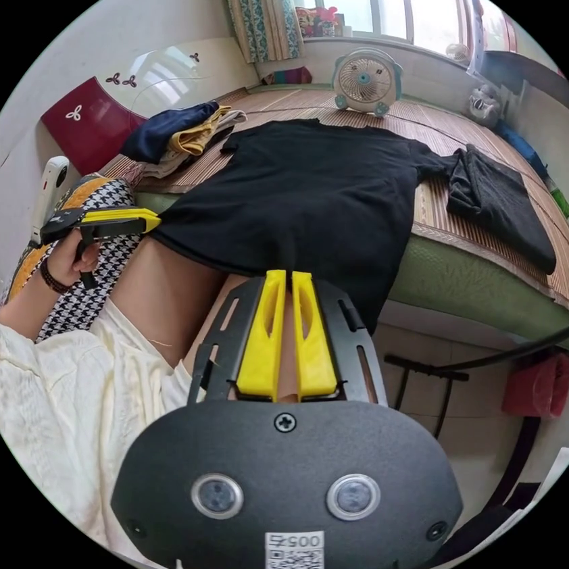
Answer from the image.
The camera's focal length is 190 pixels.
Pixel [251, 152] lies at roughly 53 cm from the camera.
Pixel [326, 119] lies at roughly 69 cm from the camera.
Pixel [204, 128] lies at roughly 59 cm from the camera.
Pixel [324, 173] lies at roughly 42 cm from the camera.
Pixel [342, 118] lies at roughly 69 cm from the camera.
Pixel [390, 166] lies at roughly 41 cm from the camera.
